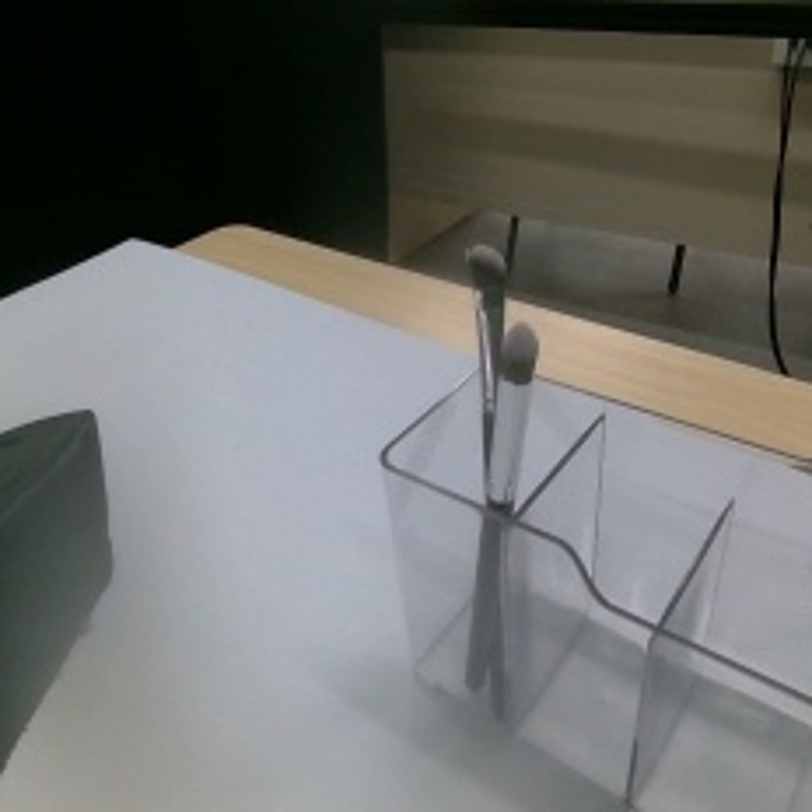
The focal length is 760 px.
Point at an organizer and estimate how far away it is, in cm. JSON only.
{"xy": [680, 663], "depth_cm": 18.2}
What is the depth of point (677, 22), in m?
0.918
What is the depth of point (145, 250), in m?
0.618
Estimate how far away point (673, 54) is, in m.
1.289
